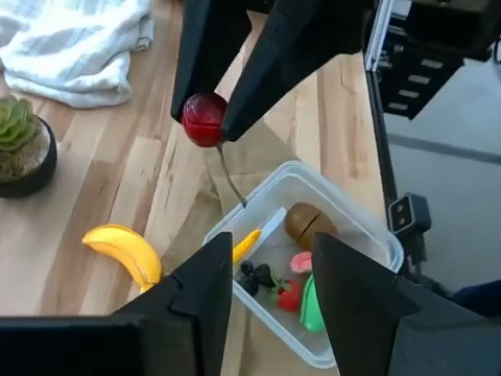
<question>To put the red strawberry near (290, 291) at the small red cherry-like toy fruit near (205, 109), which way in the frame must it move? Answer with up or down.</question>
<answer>up</answer>
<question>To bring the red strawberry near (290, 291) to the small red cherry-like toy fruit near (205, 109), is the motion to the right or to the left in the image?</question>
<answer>left</answer>
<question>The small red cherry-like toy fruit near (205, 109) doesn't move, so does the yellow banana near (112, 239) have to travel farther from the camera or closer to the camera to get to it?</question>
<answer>closer</answer>
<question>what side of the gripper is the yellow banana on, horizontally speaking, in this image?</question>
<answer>left</answer>
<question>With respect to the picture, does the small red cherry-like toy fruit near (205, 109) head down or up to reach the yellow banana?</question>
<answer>down</answer>
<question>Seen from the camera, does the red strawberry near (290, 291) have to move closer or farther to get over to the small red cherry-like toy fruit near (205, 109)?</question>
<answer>closer</answer>
